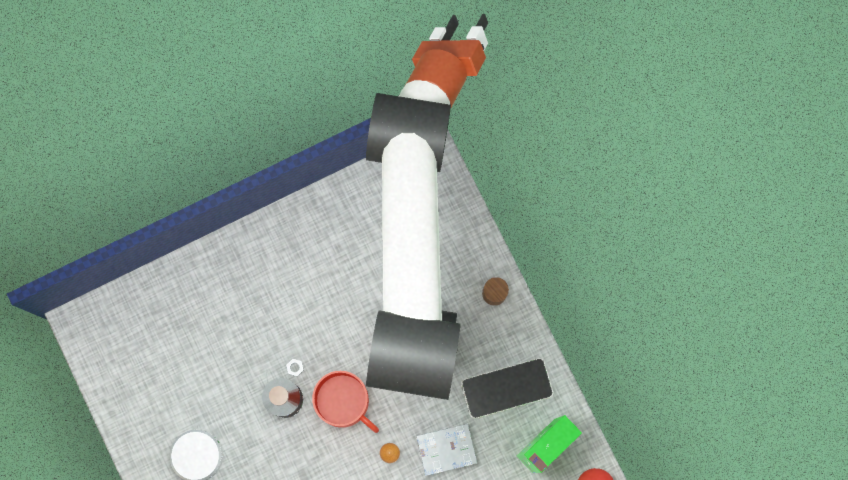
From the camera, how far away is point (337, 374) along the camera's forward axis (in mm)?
2572

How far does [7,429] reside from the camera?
3219mm

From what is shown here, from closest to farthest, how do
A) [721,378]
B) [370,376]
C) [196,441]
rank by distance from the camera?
1. [370,376]
2. [196,441]
3. [721,378]

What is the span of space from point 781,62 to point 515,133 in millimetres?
592

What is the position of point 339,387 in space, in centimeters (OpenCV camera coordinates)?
(-14.1, 24.6, 260.7)

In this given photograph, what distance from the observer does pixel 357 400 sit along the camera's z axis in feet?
8.543

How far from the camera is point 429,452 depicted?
2.568 m

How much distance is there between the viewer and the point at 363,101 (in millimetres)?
3327

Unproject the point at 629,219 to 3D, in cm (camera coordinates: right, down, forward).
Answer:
(43.3, -4.3, 329.4)

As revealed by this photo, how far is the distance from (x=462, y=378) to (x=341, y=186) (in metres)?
0.385

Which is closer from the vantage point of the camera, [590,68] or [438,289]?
[438,289]

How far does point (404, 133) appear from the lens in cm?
217.5

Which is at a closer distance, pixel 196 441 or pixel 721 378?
pixel 196 441

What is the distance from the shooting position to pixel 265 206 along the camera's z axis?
2.655m

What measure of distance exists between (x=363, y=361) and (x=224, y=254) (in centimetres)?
29.7

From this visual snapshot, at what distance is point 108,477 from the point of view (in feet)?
10.519

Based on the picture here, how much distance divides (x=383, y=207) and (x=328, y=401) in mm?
571
